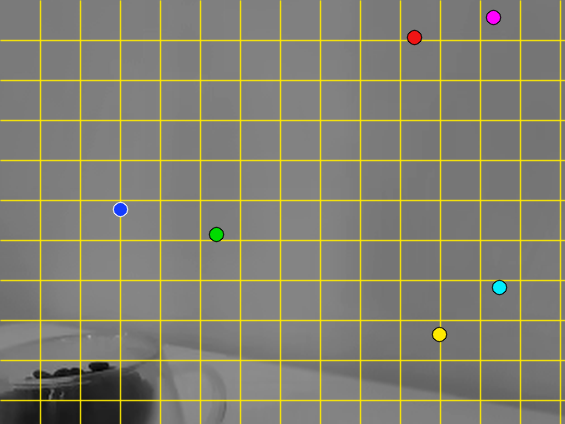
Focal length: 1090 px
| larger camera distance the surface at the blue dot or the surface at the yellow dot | The surface at the blue dot. |
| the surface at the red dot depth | 62.4 centimeters. |
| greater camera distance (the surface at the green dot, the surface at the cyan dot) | The surface at the green dot. |
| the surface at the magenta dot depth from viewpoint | 59.3 centimeters. |
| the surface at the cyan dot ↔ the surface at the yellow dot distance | 5.2 centimeters. |
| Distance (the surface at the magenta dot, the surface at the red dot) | 4.9 centimeters. |
